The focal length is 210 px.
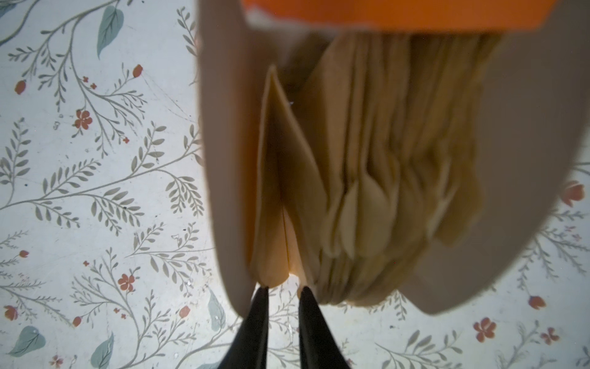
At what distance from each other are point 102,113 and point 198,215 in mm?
94

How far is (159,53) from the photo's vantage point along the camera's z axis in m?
0.139

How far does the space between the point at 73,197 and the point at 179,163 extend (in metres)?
0.083

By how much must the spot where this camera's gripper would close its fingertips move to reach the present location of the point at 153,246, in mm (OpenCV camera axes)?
(-95, -5, 57)

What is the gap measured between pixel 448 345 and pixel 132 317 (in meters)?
0.237

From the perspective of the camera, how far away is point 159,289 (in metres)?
0.154

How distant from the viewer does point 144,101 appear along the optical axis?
0.142m

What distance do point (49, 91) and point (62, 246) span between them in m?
0.105

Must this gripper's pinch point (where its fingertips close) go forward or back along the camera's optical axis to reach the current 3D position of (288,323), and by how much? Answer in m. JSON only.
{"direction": "forward", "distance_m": 0.059}

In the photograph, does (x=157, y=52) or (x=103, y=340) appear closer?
(x=157, y=52)

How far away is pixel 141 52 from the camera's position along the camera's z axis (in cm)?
13.9

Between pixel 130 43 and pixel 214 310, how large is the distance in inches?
7.30

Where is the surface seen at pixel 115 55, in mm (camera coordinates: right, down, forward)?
(-115, -79, 140)

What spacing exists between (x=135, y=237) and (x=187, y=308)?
63 mm

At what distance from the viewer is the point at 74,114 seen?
0.475ft

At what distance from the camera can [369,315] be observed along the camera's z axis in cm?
15.1

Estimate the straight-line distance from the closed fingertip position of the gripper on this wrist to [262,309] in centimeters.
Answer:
2.0

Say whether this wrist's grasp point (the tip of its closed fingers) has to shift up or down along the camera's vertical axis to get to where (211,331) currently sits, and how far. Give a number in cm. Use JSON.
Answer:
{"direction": "down", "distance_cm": 5.7}

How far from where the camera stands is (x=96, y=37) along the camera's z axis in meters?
0.140

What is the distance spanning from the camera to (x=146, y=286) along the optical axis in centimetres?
15.5

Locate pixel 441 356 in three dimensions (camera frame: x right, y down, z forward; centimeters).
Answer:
(11.6, 12.2, 15.2)

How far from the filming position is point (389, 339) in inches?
5.98

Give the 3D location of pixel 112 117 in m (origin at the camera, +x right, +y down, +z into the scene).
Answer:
(-0.120, -0.040, 0.144)
